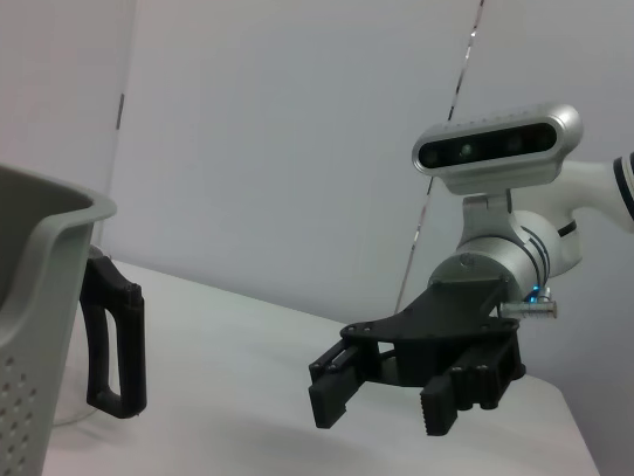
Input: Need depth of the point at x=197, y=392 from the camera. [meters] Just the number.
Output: 0.59
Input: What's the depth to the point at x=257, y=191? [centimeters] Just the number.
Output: 88
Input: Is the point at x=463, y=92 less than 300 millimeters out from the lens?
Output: Nope.
